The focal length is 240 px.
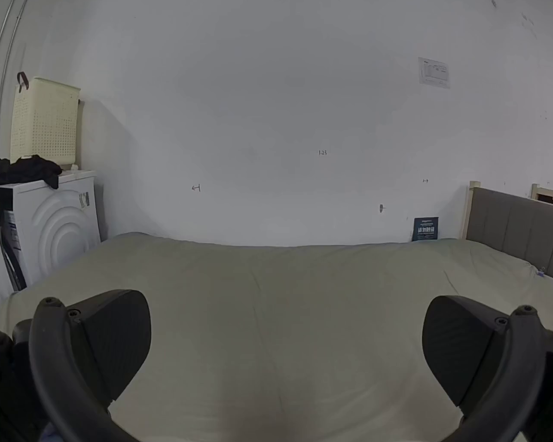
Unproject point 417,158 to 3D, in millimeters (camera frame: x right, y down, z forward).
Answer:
(771, -320, 1153)

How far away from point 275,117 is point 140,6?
115.1 centimetres

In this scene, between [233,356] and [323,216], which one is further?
[323,216]

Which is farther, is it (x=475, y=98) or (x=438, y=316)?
(x=475, y=98)

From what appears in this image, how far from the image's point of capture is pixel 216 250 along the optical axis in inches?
43.68

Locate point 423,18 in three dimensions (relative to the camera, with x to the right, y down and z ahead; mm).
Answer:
(877, -1175, 913)

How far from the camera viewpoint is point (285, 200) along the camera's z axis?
1220mm

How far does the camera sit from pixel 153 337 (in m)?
0.536

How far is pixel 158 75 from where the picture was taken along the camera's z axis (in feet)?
3.458

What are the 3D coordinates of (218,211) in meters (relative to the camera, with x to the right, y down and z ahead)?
(-0.300, -0.047, 1.241)

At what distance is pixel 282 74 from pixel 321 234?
0.844 m

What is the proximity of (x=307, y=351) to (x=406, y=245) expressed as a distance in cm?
89.6

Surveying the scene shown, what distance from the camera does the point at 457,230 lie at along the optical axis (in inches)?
49.69

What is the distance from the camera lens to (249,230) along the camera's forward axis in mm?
1263

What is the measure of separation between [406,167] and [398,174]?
0.199ft

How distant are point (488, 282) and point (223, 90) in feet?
4.813

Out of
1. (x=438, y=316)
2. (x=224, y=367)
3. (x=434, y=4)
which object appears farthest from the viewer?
(x=434, y=4)

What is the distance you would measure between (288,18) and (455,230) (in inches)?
62.74

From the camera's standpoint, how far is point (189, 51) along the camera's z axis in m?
1.018

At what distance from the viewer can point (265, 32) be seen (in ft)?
3.244

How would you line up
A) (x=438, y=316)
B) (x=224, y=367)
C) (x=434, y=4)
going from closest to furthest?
1. (x=438, y=316)
2. (x=224, y=367)
3. (x=434, y=4)

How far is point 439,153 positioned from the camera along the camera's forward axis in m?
1.141
